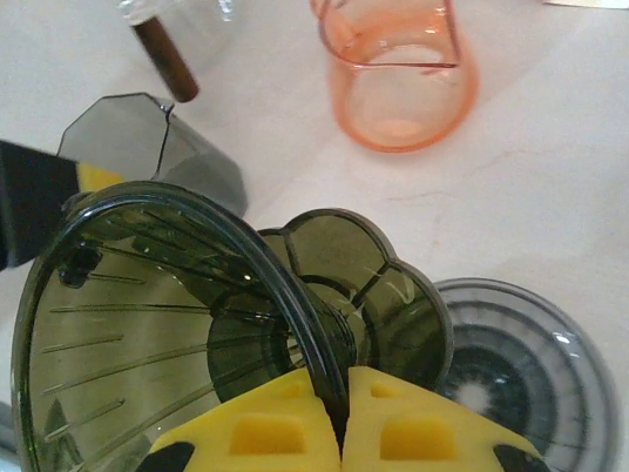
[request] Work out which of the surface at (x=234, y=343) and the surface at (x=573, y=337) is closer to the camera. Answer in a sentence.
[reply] The closer one is the surface at (x=234, y=343).
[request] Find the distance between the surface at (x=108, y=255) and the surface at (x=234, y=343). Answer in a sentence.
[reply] The distance is about 0.045m.
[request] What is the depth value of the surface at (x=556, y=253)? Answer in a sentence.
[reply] It's roughly 0.269m from the lens.
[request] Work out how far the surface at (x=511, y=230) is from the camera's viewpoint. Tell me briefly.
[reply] 0.282m or so.
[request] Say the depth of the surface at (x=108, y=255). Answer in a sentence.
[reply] I'd say 0.130m.
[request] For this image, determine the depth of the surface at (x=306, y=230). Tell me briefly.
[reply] 0.142m.
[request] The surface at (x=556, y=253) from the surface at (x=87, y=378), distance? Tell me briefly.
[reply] ~0.251m
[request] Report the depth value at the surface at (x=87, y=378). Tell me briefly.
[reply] Roughly 0.137m.
